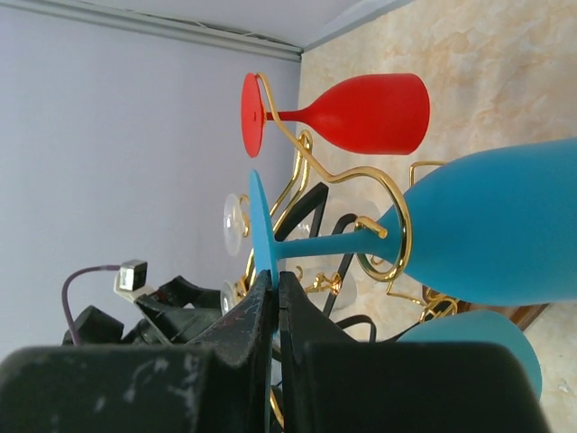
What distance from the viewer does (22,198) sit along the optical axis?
71.4 centimetres

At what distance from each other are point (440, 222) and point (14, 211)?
839 millimetres

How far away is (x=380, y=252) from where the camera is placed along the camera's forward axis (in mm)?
159

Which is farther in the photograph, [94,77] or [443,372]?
[94,77]

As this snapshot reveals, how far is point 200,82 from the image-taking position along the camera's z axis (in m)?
0.810

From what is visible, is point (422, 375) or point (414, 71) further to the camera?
point (414, 71)

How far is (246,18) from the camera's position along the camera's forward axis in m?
0.724

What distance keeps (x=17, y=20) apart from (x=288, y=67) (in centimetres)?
55.7

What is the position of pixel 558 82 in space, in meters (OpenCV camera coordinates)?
(0.263, -0.133, 0.339)

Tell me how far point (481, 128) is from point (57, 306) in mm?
891

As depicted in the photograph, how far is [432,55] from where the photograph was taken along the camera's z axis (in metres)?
0.479

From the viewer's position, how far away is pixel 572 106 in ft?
1.078

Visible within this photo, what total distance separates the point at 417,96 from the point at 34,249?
2.624 feet

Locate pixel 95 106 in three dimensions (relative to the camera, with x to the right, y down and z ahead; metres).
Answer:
(-0.406, -0.236, 0.734)

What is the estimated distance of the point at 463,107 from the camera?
1.431 ft

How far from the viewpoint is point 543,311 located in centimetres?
35.4

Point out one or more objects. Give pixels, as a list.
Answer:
- blue wine glass (496,226)

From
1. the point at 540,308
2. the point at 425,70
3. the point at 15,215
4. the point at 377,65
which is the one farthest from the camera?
the point at 15,215
